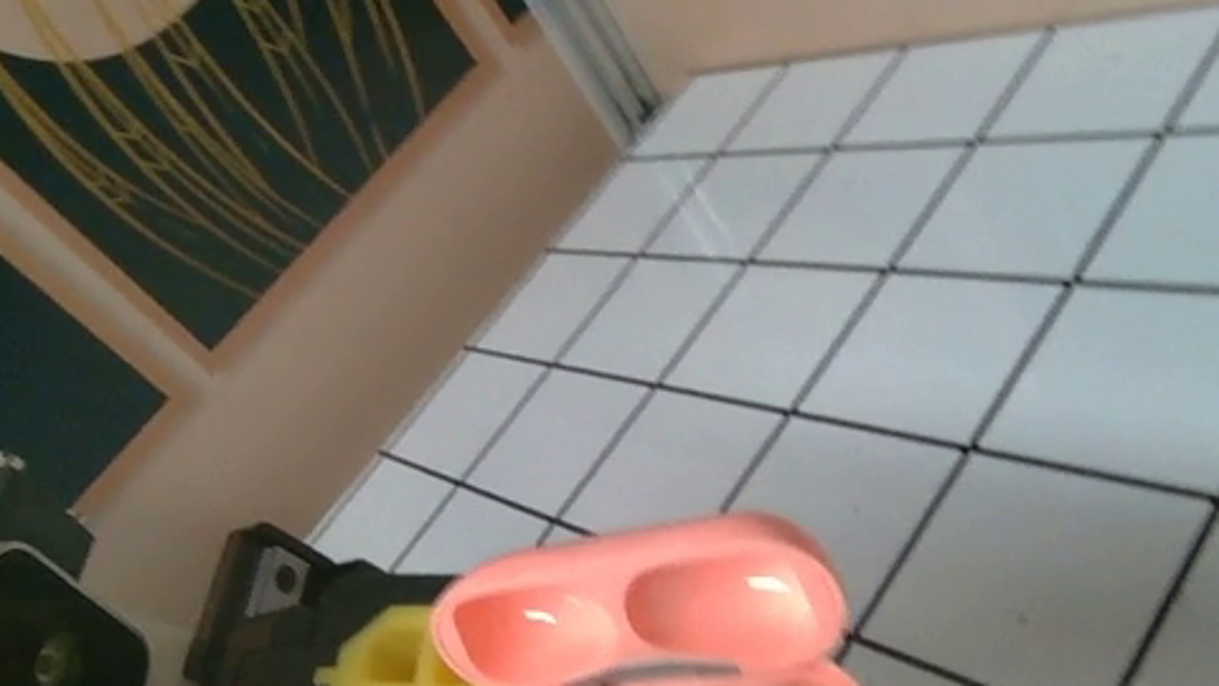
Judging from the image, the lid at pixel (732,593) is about 2.3 in long.
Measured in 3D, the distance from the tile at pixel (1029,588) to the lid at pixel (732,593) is 11.3 in.
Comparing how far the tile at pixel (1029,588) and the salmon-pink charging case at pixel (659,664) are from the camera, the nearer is the salmon-pink charging case.
